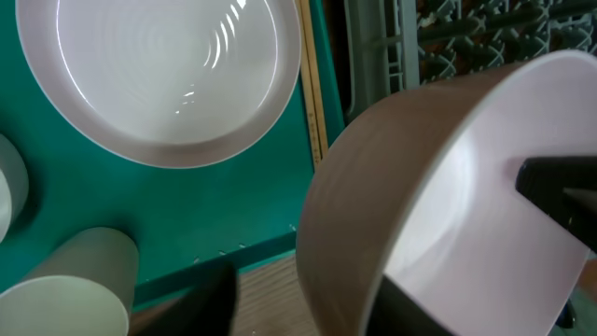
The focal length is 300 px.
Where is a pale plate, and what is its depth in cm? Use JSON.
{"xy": [166, 74], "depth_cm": 23.4}
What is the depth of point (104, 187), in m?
0.246
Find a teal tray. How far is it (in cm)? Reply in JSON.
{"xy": [212, 215], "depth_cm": 27.8}
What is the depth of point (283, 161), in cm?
28.1
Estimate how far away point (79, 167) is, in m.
0.238
